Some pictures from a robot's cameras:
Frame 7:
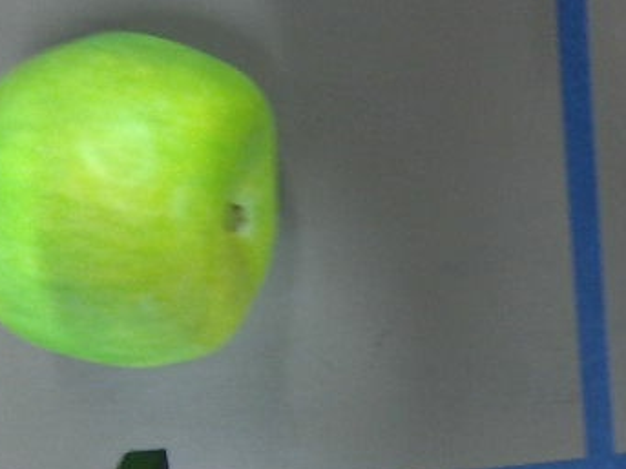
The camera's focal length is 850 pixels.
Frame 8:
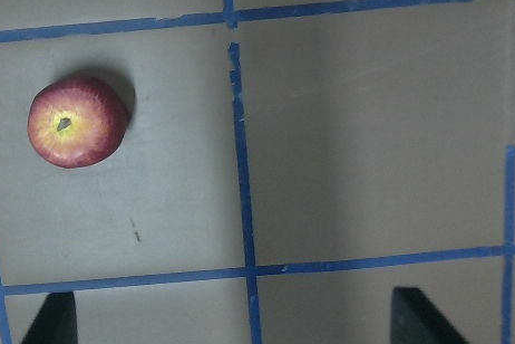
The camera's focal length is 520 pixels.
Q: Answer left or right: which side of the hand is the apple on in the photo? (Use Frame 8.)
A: left
